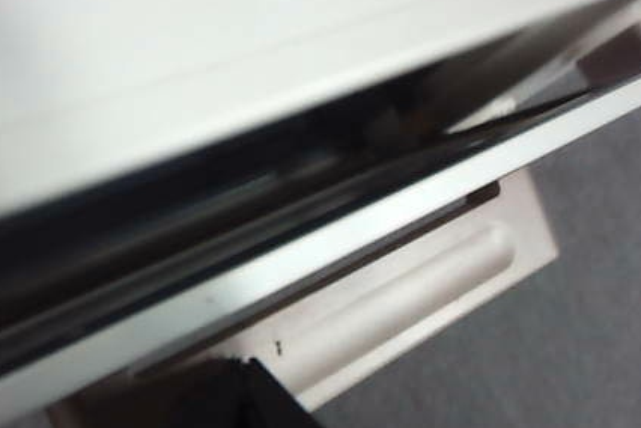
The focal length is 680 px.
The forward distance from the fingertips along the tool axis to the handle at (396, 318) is 3 cm.
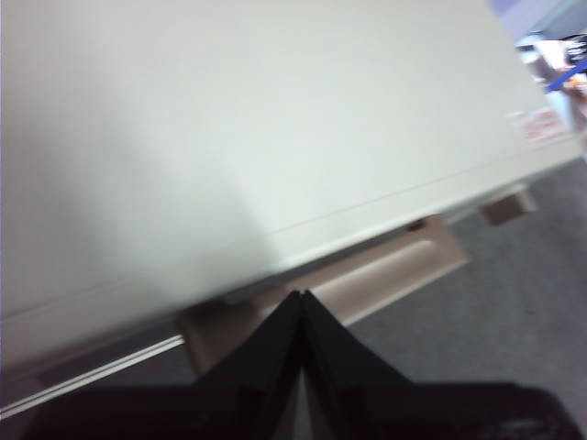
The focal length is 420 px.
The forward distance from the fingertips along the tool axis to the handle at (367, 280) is 5 cm.
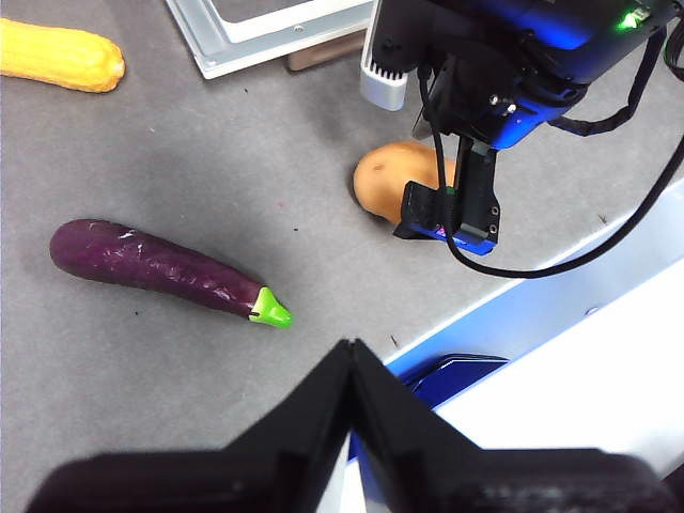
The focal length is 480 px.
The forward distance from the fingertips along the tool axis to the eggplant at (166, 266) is 19 cm.
